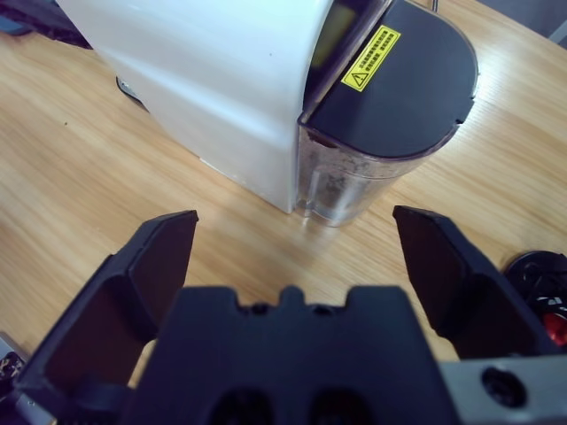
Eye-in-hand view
Does the left side of the frame lie nearer to the dark lid at x=399, y=85 than the right side does?

No

Going by the picture, should the dark lid at x=399, y=85 be shifted right or left to make it less off-centre?

Left

